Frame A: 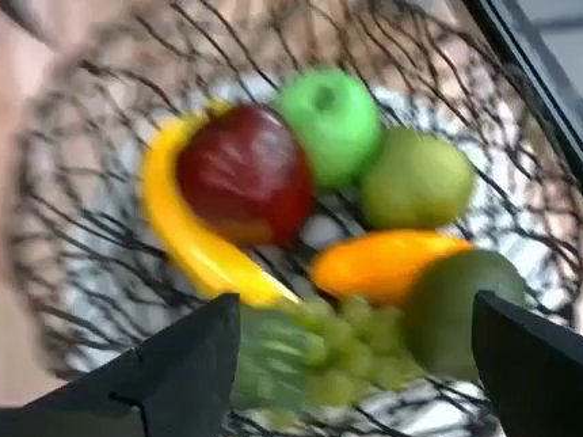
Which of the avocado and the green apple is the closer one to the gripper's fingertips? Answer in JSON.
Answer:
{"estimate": "avocado"}
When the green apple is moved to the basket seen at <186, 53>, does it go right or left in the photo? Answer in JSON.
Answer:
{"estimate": "left"}
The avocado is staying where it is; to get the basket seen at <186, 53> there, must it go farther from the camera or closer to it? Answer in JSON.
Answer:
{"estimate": "closer"}
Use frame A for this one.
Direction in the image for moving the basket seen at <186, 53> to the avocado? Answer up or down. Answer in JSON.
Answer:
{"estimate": "down"}
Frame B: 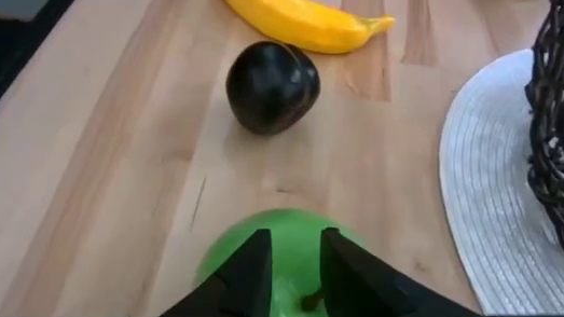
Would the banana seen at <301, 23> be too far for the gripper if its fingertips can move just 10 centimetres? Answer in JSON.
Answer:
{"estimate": true}
